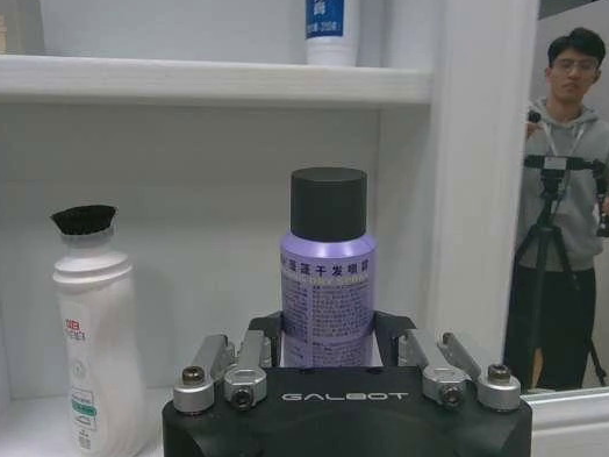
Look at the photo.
- the spot at (299, 142) z distance from camera (cm): 31.4
- depth of the spot at (327, 162) (cm): 32.1
- the spot at (250, 27) compared to the white bottle near (95, 338), nearer: white bottle near (95, 338)
- Euclidean the spot at (337, 43)–the white bottle near (95, 338) (cm): 21.9
- farther from lens, the spot at (337, 43) or the spot at (92, 352): spot at (337, 43)
- camera-to-spot at (471, 311) distance (cm): 24.0
